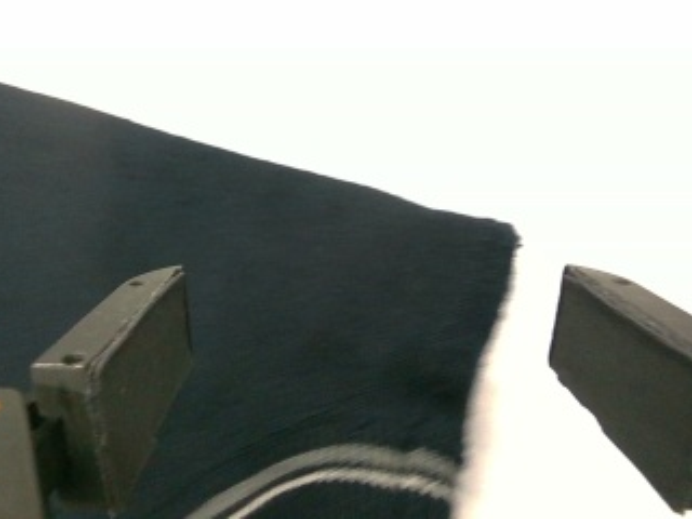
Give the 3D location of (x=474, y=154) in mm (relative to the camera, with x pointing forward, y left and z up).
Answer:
(177, -48, 39)

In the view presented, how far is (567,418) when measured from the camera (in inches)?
4.85

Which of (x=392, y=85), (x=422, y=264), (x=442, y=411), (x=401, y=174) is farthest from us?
(x=392, y=85)

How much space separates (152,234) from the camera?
163mm

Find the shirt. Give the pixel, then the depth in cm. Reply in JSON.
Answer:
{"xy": [195, 236], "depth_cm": 16.1}

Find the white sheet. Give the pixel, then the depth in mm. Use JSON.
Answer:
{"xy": [628, 130], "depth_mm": 180}

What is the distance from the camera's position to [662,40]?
0.210 m

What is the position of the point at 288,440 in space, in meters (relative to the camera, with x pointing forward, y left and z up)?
(0.121, 0.015, -0.047)

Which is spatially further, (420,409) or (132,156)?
(132,156)

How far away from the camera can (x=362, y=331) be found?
0.449ft

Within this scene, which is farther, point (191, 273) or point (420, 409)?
point (191, 273)

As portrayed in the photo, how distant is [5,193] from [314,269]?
0.130m

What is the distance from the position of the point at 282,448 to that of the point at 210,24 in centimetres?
21.2

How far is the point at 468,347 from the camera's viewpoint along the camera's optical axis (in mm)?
133

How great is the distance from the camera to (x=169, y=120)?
19.7 centimetres

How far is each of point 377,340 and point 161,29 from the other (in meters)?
0.203

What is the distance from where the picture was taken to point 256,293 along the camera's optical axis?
0.147m

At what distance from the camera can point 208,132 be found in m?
0.191

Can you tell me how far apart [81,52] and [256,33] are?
8.9 cm
